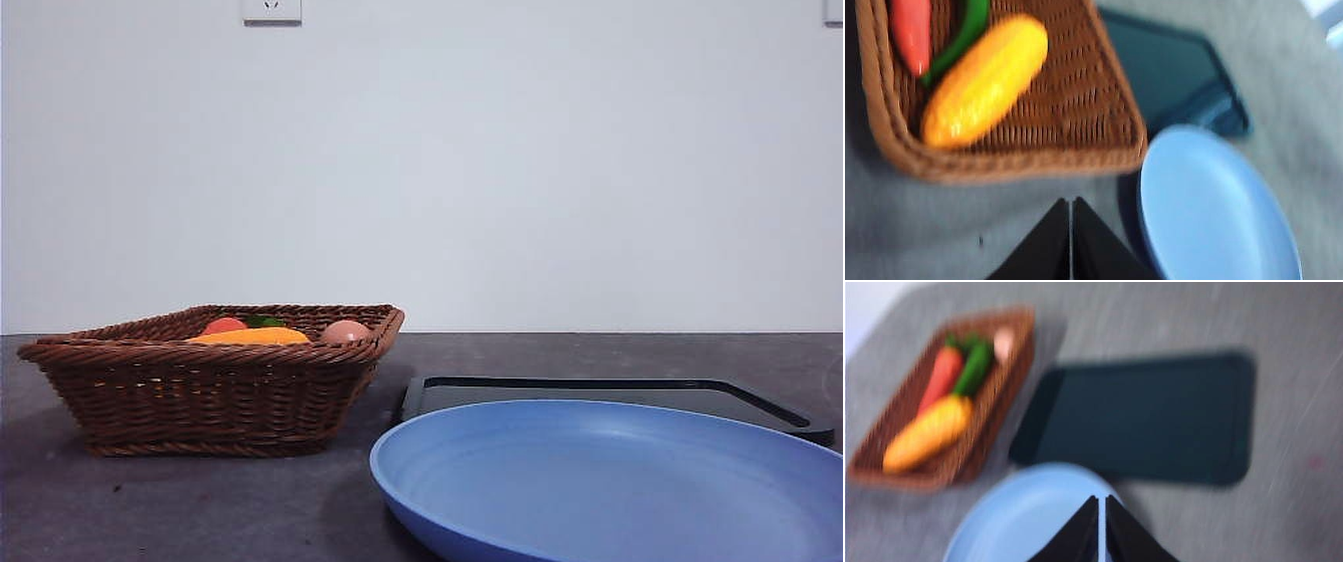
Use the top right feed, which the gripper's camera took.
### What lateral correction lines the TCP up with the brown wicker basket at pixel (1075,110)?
Right: 2 mm

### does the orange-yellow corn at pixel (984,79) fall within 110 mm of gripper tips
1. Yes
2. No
2. No

